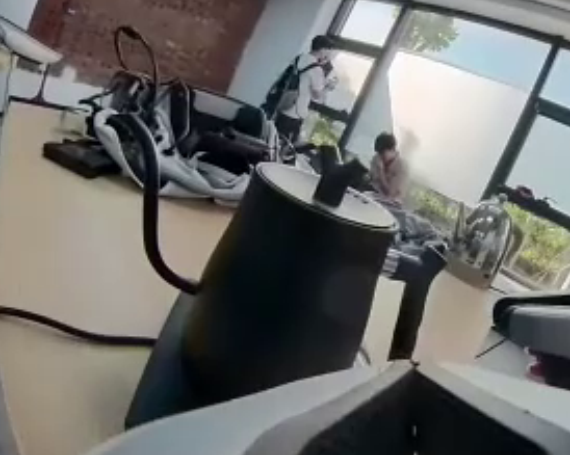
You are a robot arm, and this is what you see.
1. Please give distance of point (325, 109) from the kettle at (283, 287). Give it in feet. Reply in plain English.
Estimated: 12.0 feet.
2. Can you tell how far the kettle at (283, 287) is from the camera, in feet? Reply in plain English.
The kettle at (283, 287) sits about 0.6 feet away.
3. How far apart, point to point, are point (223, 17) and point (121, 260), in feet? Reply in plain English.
approx 14.0 feet
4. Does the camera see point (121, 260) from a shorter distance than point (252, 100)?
Yep.
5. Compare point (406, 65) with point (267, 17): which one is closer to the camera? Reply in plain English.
Point (406, 65) is nearer the lens.
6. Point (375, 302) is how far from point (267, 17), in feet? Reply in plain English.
Roughly 14.5 feet.
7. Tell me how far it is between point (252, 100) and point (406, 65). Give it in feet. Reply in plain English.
Roughly 6.4 feet.
